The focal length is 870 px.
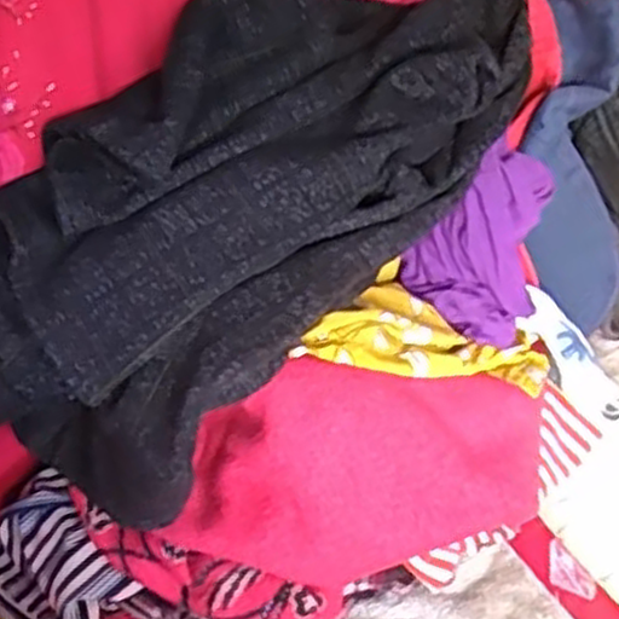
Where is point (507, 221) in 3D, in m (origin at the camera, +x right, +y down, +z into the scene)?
(0.133, -0.060, 0.606)

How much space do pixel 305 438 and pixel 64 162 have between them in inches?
8.74

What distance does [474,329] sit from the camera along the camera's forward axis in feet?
1.981

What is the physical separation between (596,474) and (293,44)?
362mm

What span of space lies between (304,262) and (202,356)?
0.279ft

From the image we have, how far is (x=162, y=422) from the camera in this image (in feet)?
1.639

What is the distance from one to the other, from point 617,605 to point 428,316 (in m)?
0.235

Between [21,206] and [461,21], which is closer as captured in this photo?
[21,206]

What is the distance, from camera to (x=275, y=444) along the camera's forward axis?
516mm

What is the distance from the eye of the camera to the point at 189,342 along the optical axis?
51.3 centimetres

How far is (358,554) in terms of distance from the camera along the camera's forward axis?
53.5 centimetres

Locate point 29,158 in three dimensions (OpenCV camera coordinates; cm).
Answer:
(-18.0, -9.6, 54.0)

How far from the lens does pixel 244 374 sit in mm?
495

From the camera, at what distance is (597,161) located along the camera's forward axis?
0.772 meters

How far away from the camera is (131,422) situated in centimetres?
51.6

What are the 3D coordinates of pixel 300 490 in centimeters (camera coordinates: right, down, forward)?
(-0.6, 10.2, 51.5)

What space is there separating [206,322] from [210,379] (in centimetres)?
3.9

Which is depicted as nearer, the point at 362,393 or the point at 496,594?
the point at 362,393

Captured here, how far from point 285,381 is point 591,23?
1.256 feet

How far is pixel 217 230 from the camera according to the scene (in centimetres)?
52.5

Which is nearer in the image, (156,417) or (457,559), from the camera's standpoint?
(156,417)
